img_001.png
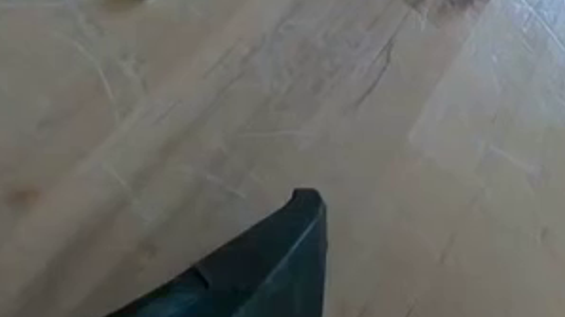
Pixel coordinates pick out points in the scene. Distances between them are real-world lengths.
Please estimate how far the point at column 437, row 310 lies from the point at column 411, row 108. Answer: 4.3 cm
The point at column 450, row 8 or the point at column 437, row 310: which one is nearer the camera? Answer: The point at column 437, row 310
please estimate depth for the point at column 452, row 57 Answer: 14.1 cm
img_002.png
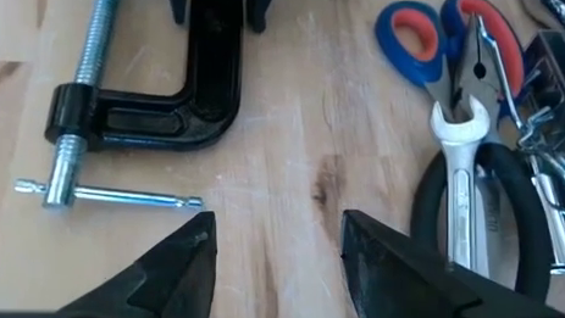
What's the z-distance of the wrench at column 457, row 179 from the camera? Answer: 18.6 cm
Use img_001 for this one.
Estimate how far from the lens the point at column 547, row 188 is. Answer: 13.5 cm
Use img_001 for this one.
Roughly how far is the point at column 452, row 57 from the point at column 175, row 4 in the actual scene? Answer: 6.4 cm
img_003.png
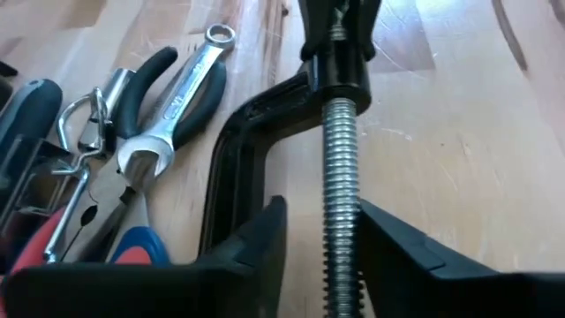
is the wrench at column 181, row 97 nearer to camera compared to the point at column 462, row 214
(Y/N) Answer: N
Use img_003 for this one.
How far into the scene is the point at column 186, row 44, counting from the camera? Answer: 21.2 cm
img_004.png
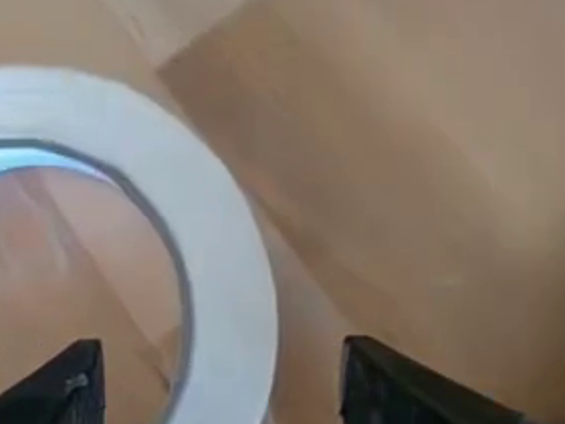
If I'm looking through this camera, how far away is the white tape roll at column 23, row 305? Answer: 15.5 cm
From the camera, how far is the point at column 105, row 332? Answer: 15.5 cm
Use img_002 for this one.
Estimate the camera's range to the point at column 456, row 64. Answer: 22.3 cm
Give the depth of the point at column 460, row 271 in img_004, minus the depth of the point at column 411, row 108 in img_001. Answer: 2.8 cm
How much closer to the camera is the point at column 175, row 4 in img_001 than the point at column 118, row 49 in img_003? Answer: 9.9 cm
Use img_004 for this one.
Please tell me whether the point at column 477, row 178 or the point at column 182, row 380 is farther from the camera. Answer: The point at column 477, row 178
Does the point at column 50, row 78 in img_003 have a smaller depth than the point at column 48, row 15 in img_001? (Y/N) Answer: N
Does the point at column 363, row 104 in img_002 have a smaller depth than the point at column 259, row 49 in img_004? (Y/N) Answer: N
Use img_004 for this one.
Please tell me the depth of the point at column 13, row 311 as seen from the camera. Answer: 15.5 cm
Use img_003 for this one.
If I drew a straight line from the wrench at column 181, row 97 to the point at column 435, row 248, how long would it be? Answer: 14.7 cm
